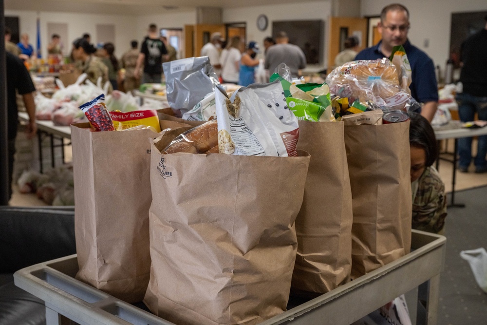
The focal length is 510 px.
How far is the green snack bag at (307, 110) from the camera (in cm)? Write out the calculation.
Edge pixels: (288, 107), (332, 116)
Real span ~ 7.7 cm
Apparent span = sqrt((332 - 288)**2 + (116 - 107)**2) = 45 px
Depth = focal length * real span / apparent span = 510 * 7.7 / 45 = 87.3 cm
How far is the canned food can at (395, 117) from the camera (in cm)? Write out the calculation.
Edge pixels: (382, 117), (408, 115)
Real span ~ 5.3 cm
Apparent span = sqrt((408 - 382)**2 + (117 - 115)**2) = 26 px
Depth = focal length * real span / apparent span = 510 * 5.3 / 26 = 104.0 cm
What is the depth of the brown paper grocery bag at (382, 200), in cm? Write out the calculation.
Edge pixels: (370, 124), (377, 268)
Real span ~ 28.1 cm
Apparent span = sqrt((377 - 370)**2 + (268 - 124)**2) = 144 px
Depth = focal length * real span / apparent span = 510 * 28.1 / 144 = 99.5 cm
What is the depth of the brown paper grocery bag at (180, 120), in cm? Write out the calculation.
Edge pixels: (157, 113), (204, 122)
Real span ~ 9.7 cm
Apparent span = sqrt((204 - 157)**2 + (122 - 113)**2) = 48 px
Depth = focal length * real span / apparent span = 510 * 9.7 / 48 = 103.1 cm
